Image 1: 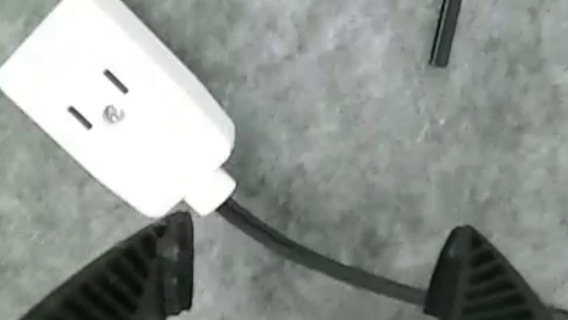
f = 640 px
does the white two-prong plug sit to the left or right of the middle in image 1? left
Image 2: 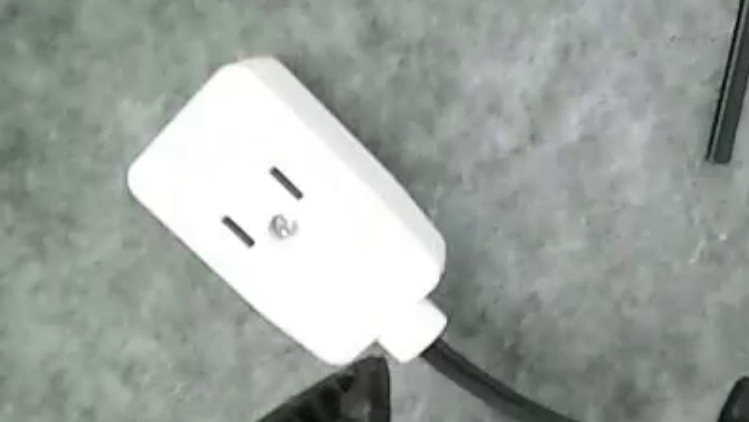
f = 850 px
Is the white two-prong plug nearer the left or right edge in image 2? left
